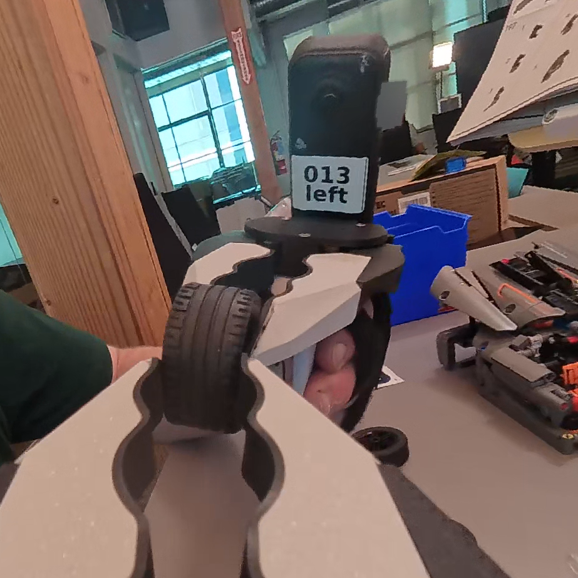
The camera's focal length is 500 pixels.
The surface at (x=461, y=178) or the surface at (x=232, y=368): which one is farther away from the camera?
The surface at (x=461, y=178).
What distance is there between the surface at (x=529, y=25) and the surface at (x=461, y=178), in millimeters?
452 millimeters.
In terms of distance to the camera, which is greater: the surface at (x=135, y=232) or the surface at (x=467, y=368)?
The surface at (x=135, y=232).
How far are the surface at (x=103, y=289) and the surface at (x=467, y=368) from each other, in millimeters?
577 millimeters.
